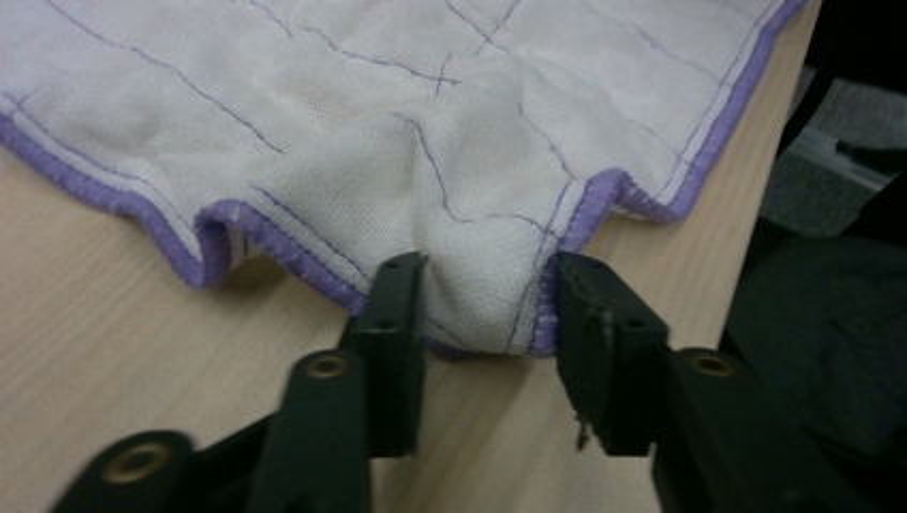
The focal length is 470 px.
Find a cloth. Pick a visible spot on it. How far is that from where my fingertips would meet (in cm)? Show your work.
Where the fingertips would meet: at (493, 287), depth: about 11.4 cm
Cloth: at (525, 146), depth: about 12.9 cm
Ahead = object depth - fingertip depth = 12.9 - 11.4 = 1.5 cm
Right of the fingertips: about 1.0 cm
Down from the fingertips: about -3.8 cm
Total distance = sqrt(ahead^2 + right^2 + down^2) = sqrt(1.5^2 + 1.0^2 + (-3.8)^2) = 4.2 cm
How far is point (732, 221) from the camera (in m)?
0.149
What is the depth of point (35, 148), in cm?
12.8
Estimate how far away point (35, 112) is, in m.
0.134
